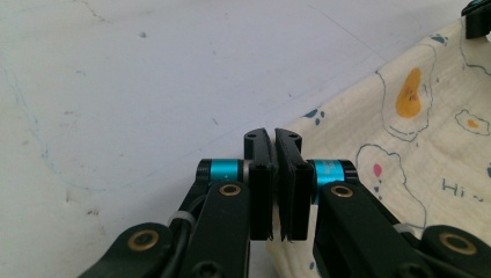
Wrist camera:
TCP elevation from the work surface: 3.8 centimetres
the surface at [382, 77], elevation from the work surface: 2.6 centimetres
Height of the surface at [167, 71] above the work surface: 0.0 centimetres
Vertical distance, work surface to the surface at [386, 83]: 2.4 centimetres
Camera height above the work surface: 13.2 centimetres
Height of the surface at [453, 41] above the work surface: 3.5 centimetres
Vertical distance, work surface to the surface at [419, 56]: 2.9 centimetres
